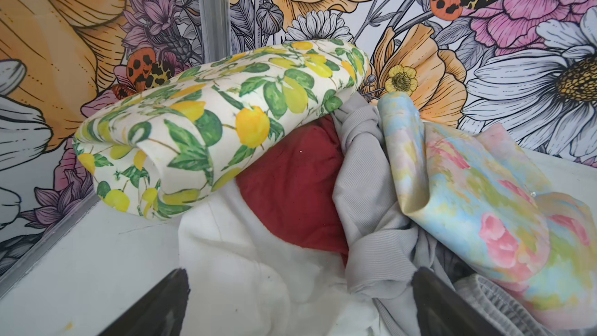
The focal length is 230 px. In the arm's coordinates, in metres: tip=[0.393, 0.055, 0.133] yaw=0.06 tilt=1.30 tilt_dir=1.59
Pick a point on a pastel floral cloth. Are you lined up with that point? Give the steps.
Pastel floral cloth: at (472, 189)
Spot straight below the gripper: (282, 328)
Error right in the image ≈ 0.138 m
Error up in the image ≈ 0.075 m
Image right, in the arm's axes = (cos(yaw), sin(yaw)) = (cos(0.06), sin(0.06)) = (0.998, 0.060)
Image up, in the arm's axes = (-sin(yaw), cos(yaw)) = (-0.060, 0.998)
Move = error right · image right + error up · image up = 0.138 · (0.998, 0.060) + 0.075 · (-0.060, 0.998) = (0.133, 0.083) m
New position = tip + move = (0.393, 0.055) + (0.133, 0.083) = (0.526, 0.138) m
Distance to move = √(0.133² + 0.083²) = 0.157 m
Lined up (within 0.02 m)? 0.157 ≥ 0.02, so no
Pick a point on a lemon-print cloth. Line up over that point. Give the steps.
Lemon-print cloth: at (164, 145)
Spot straight below the gripper: (282, 328)
Error right in the image ≈ -0.061 m
Error up in the image ≈ 0.037 m
Image right, in the arm's axes = (cos(yaw), sin(yaw)) = (cos(0.06), sin(0.06)) = (0.998, 0.060)
Image up, in the arm's axes = (-sin(yaw), cos(yaw)) = (-0.060, 0.998)
Move = error right · image right + error up · image up = -0.061 · (0.998, 0.060) + 0.037 · (-0.060, 0.998) = (-0.063, 0.033) m
New position = tip + move = (0.393, 0.055) + (-0.063, 0.033) = (0.330, 0.088) m
Distance to move = √((-0.063)² + 0.033²) = 0.071 m
Lined up before moving (within 0.02 m)? 0.071 ≥ 0.02, so no
